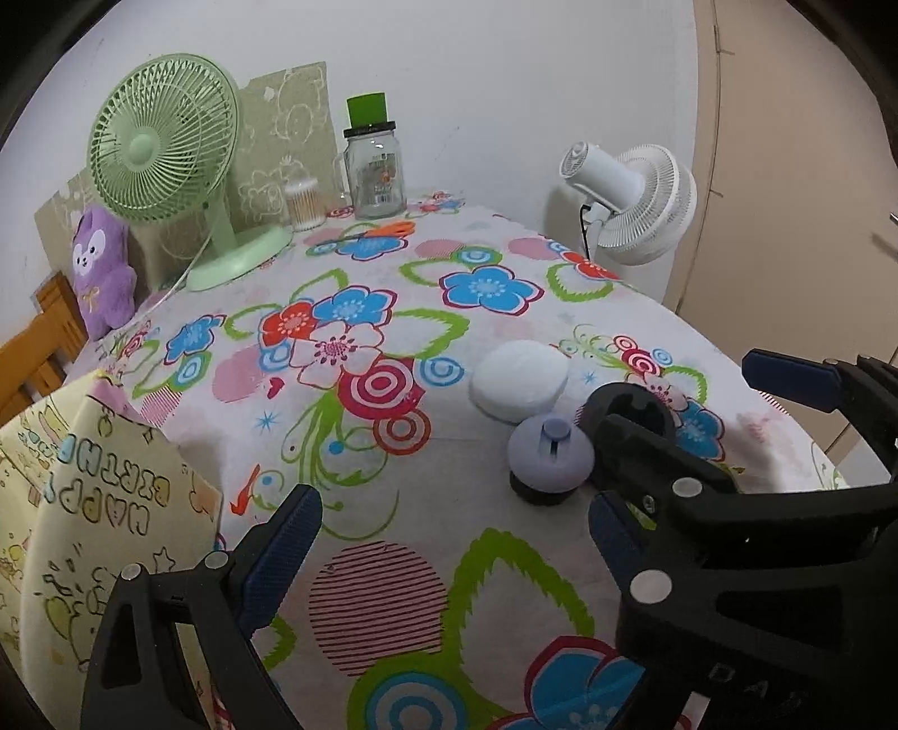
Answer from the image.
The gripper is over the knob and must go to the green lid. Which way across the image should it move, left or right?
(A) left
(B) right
(A) left

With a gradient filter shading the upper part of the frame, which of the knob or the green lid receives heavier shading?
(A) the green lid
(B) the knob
(A) the green lid

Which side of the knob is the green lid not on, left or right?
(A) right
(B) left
(A) right

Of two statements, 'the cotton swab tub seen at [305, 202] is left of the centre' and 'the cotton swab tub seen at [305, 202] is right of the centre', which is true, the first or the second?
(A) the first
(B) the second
(A) the first

